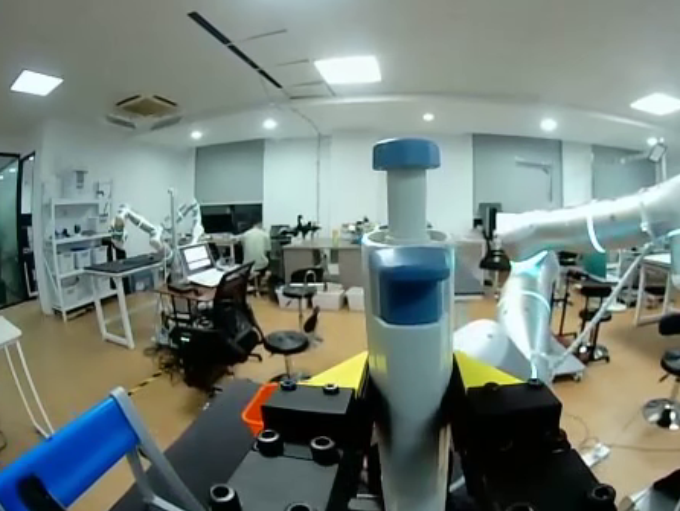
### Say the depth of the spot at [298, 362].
261.8 cm or so.

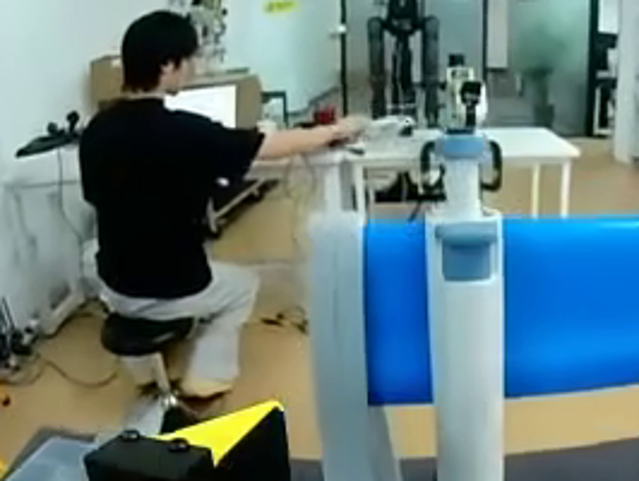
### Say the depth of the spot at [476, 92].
136.5 cm or so.

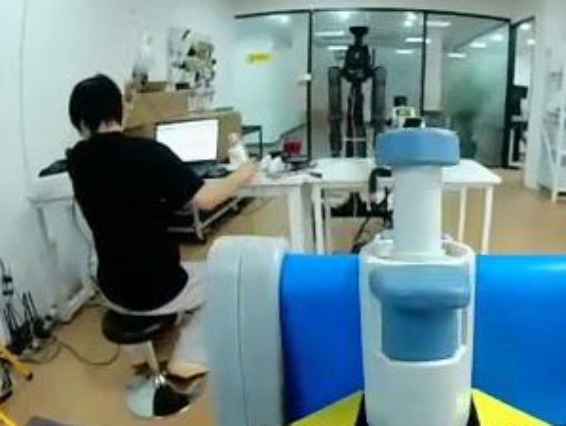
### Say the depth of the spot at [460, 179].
150.9 cm or so.

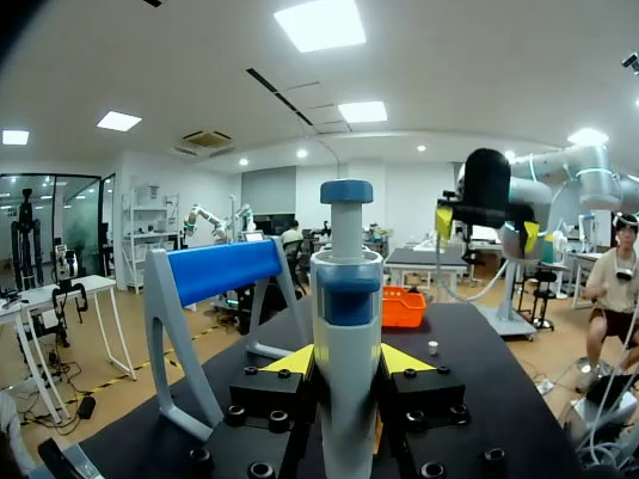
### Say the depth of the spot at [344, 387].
8.9 cm or so.

